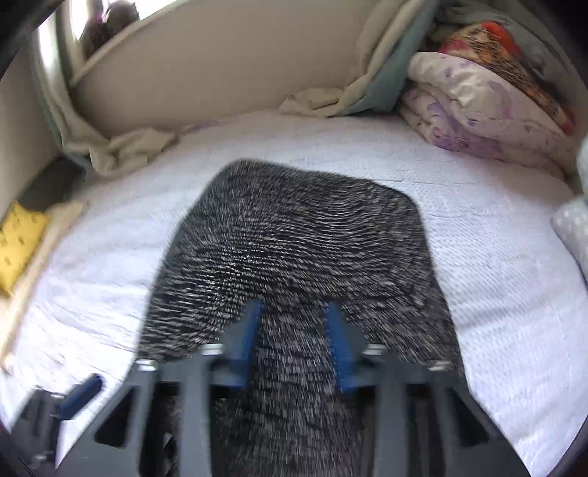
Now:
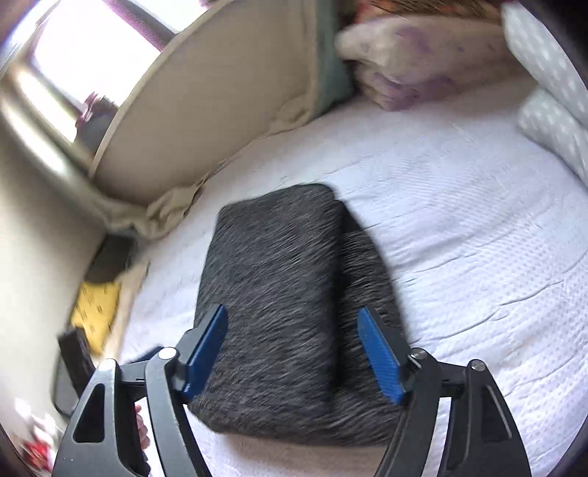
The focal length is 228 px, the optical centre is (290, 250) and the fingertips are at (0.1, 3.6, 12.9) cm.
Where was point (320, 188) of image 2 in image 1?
[389, 190]
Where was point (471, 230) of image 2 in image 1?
[516, 305]
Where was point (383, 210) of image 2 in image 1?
[438, 250]
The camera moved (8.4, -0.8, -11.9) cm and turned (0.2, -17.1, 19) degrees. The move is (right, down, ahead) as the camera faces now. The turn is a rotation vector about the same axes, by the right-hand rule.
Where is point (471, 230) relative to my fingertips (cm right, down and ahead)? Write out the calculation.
In image 1: (516, 305)
Lens distortion: too large to triangulate
Depth ≈ 18.5 cm
Right of the camera ≈ 19.3 cm
Down from the camera ≈ -2.2 cm
From the fingertips = (right, down, depth) - fingertips = (19.3, -2.2, 18.5) - (0.1, 3.6, 12.9) = (19.2, -5.8, 5.6) cm
Between the fingers? no
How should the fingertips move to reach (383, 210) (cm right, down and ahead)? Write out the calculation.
In image 1: (438, 250)
Lens distortion: too large to triangulate
Depth ≈ 27.7 cm
Right of the camera ≈ 12.2 cm
Down from the camera ≈ -5.3 cm
From the fingertips = (right, down, depth) - fingertips = (12.2, -5.3, 27.7) - (0.1, 3.6, 12.9) = (12.1, -8.9, 14.8) cm
Between the fingers? no
